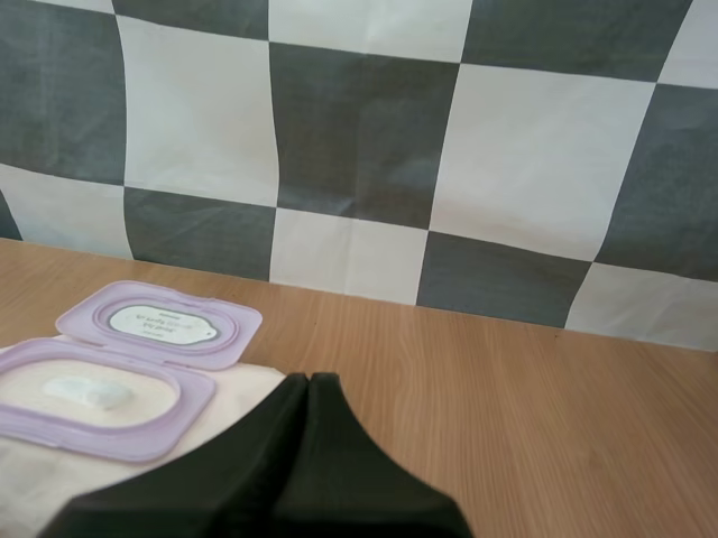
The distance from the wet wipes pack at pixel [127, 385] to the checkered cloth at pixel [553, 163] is 14.0 inches.
